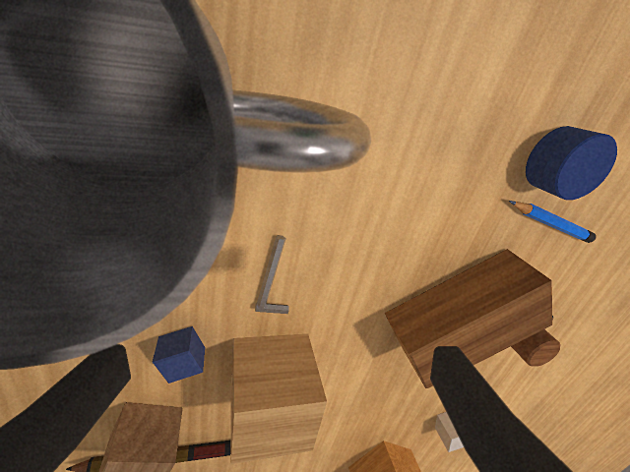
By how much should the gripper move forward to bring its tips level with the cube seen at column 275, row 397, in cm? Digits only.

5.2

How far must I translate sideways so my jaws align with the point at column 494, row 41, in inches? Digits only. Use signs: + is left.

-3.6

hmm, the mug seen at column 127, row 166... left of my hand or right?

left

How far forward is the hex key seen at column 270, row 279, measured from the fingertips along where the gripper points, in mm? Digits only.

77

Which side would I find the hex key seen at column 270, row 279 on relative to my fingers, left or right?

left

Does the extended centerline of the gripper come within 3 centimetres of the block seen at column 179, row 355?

no

